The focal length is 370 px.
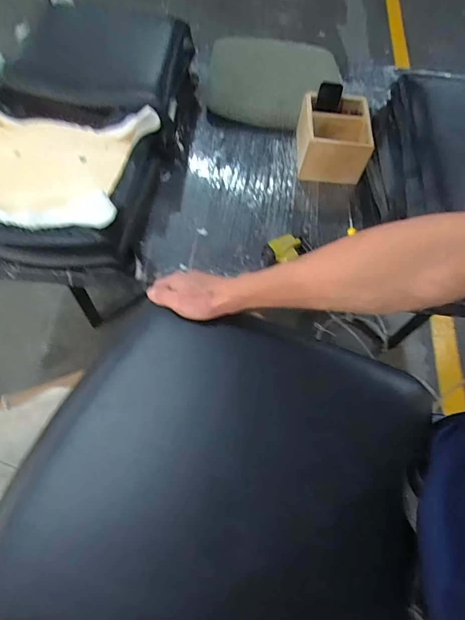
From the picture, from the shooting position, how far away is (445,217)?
32.6 centimetres

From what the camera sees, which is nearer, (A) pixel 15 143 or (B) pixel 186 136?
(A) pixel 15 143

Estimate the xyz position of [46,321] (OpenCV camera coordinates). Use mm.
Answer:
(-851, 60, 1711)

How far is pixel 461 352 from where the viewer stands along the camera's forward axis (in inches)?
49.30

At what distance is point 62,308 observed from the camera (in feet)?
5.757

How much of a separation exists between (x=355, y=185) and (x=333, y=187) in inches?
2.63

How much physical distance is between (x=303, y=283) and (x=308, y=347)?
124 mm

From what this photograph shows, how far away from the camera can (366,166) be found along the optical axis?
1142 millimetres

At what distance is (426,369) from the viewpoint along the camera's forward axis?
1.761 meters

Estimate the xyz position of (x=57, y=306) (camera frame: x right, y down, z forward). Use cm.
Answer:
(-81.3, -0.9, 174.9)

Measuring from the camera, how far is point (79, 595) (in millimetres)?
310

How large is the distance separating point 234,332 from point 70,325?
1465 millimetres

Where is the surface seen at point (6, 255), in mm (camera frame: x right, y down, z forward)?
(-557, -130, 942)

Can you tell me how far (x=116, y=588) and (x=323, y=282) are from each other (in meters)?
0.351

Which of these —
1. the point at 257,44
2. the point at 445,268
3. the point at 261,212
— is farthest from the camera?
the point at 257,44

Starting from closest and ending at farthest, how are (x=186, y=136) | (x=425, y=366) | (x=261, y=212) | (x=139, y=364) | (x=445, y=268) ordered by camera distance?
(x=445, y=268), (x=139, y=364), (x=261, y=212), (x=186, y=136), (x=425, y=366)

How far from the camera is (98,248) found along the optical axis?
0.937m

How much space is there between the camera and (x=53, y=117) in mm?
1134

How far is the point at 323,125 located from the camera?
1248 mm

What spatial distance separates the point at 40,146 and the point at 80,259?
13.65 inches

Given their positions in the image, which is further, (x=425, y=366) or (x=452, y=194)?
(x=425, y=366)

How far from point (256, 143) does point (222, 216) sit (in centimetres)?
29.3
